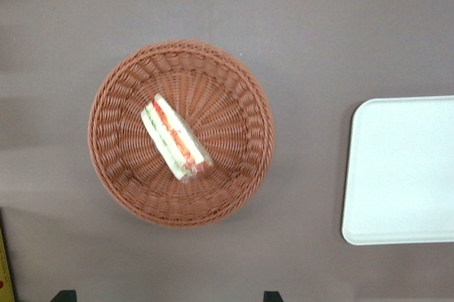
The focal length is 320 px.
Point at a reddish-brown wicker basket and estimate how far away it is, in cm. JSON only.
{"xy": [129, 190], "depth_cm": 54.4}
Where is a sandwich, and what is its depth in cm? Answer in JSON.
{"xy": [175, 139], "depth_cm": 45.4}
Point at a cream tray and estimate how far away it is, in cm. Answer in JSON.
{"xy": [402, 171], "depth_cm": 56.2}
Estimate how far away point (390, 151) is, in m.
0.55
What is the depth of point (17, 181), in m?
0.58
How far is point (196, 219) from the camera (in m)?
0.54
